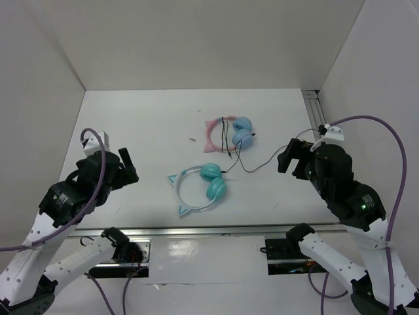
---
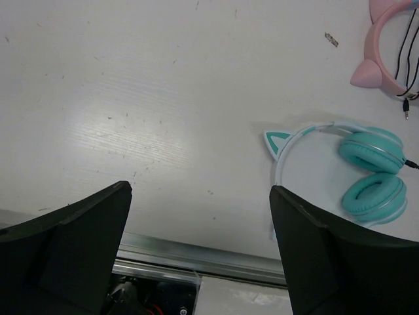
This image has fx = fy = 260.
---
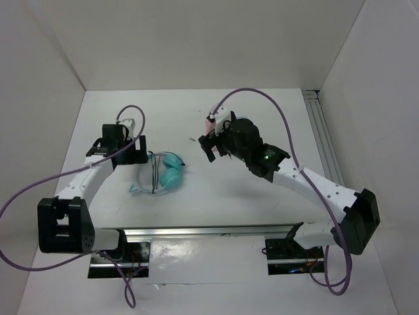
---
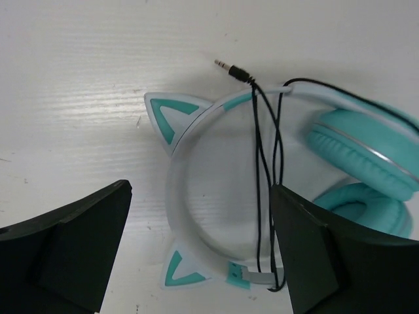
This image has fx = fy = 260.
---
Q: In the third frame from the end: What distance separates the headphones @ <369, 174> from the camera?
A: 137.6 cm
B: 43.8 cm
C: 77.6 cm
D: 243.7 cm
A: B
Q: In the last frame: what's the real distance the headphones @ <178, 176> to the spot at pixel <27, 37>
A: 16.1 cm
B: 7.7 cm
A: A
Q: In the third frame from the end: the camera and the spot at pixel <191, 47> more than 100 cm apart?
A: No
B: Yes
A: A
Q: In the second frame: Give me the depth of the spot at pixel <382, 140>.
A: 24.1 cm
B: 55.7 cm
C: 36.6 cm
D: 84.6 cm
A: C
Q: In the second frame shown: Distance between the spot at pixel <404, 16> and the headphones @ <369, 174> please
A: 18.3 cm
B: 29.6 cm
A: B
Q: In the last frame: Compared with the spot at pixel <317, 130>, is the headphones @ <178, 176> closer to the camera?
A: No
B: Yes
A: A
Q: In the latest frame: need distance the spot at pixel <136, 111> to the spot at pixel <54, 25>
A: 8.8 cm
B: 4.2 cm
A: A
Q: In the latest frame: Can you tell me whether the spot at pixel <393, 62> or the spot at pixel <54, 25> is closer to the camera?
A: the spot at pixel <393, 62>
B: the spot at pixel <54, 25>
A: B
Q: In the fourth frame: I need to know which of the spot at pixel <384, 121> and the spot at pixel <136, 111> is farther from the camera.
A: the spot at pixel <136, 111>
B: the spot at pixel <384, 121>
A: A
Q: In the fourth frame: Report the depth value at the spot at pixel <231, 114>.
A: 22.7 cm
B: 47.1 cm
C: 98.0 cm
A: A
